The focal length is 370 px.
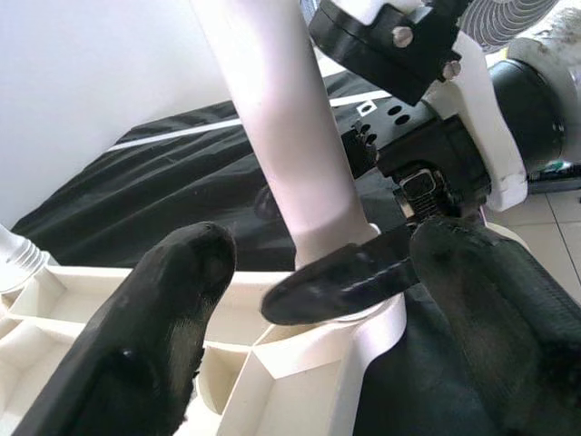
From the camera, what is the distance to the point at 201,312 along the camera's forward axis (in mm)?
79

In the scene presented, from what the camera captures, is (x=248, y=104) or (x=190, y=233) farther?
(x=248, y=104)

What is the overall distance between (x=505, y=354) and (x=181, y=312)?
0.192 feet

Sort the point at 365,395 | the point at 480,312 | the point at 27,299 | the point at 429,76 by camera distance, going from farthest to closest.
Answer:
1. the point at 27,299
2. the point at 365,395
3. the point at 429,76
4. the point at 480,312

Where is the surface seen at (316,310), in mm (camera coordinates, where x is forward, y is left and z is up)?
(148, -7, -38)

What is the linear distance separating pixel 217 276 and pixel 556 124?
0.14 metres

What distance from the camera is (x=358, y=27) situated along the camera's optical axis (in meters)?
0.12

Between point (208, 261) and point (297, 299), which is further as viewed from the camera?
point (297, 299)

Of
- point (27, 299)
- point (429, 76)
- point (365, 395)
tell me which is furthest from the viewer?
point (27, 299)

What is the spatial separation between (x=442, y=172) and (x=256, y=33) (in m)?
0.08

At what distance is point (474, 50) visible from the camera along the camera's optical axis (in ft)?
0.41

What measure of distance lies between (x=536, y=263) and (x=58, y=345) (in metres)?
0.34

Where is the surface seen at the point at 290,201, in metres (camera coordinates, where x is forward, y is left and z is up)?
(0.160, 0.004, 0.006)

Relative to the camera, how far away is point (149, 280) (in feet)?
0.23

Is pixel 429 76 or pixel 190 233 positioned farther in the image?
pixel 429 76

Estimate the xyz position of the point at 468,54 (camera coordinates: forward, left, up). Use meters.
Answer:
(0.124, -0.057, 0.053)

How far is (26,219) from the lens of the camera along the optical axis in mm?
585

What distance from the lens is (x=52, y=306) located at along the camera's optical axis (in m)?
0.32

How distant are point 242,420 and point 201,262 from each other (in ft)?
0.42

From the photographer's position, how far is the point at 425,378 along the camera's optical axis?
0.624 ft

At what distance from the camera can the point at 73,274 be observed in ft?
1.08

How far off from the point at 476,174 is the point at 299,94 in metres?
0.07

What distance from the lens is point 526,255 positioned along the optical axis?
0.227 feet
